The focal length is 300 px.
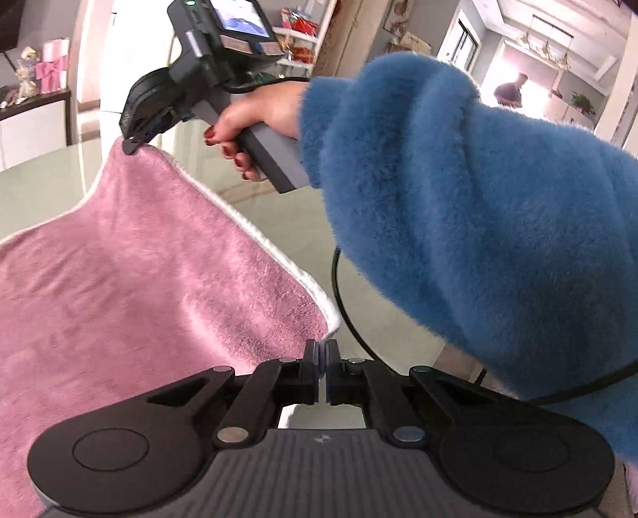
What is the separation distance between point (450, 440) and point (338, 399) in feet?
0.16

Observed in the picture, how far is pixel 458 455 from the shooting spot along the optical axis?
4.7 cm

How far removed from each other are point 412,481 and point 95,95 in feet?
10.15

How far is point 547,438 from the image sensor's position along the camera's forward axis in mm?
45

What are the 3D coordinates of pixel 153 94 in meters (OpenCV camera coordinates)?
(-0.119, -0.121, 0.170)

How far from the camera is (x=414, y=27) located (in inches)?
111.33

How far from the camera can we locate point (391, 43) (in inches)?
116.31

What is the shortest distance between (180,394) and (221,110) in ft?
0.66

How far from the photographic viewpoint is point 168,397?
0.07m

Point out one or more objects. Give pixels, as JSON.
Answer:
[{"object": "pink towel", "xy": [131, 288]}, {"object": "black cable", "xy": [339, 301]}, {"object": "fluffy blue sleeve", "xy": [480, 223]}]

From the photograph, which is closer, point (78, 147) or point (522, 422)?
point (522, 422)

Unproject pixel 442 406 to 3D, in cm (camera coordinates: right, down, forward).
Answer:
(3.2, 3.7, 6.6)

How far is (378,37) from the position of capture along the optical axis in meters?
2.71

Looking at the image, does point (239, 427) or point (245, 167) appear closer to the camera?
point (239, 427)

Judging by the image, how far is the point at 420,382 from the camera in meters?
0.08

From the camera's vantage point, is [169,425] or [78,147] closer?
[169,425]

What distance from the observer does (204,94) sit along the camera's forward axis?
190 mm

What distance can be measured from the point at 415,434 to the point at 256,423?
0.04 metres
